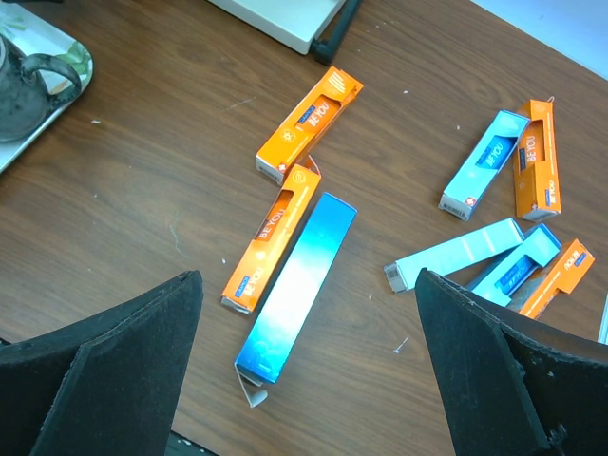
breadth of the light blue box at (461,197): 3.9 cm
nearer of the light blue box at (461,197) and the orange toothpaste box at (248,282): the orange toothpaste box
